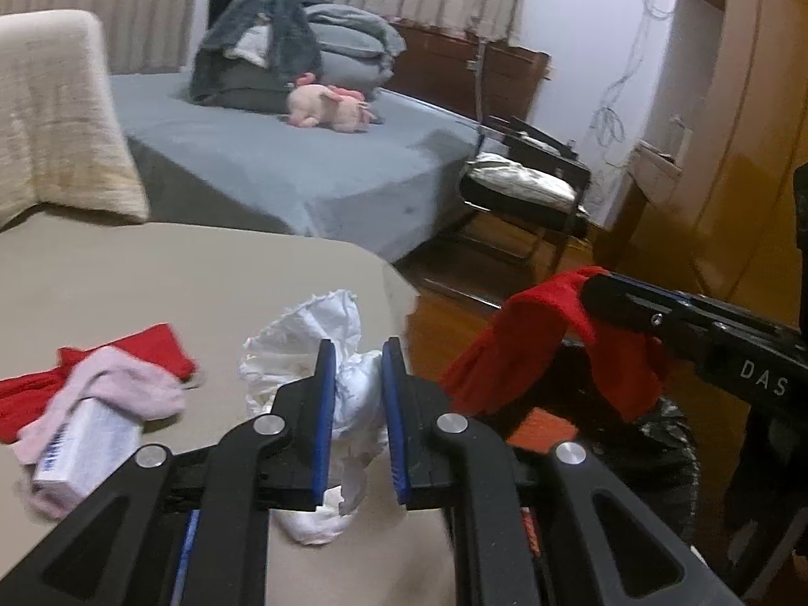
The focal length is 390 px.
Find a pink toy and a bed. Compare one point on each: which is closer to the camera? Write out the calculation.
Pink toy: pixel (327, 107), depth ≈ 127.6 cm
Bed: pixel (282, 166), depth ≈ 87.4 cm
Comparison: 87.4 < 127.6
Answer: bed
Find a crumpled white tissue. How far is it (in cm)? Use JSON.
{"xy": [314, 331], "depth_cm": 12.1}
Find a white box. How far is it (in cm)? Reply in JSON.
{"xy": [85, 445], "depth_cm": 16.9}
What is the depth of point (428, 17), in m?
2.291
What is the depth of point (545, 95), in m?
2.135
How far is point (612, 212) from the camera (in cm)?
203.8
